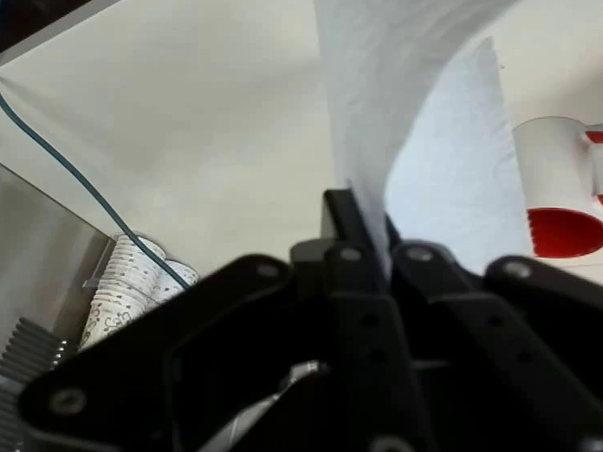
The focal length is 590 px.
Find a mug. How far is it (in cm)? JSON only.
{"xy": [568, 207], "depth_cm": 49.1}
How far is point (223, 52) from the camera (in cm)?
59.7
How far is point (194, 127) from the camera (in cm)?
72.2
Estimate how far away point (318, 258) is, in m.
0.13
